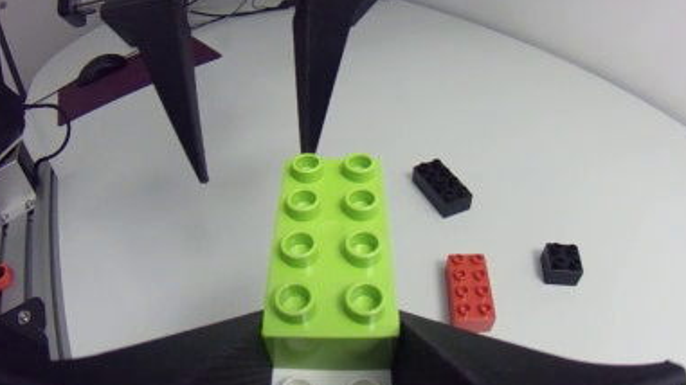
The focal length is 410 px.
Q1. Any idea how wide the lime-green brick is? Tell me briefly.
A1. The real-world width of the lime-green brick is close to 3.2 cm.

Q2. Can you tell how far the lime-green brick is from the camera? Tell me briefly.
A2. The camera is separated from the lime-green brick by 9.4 cm.

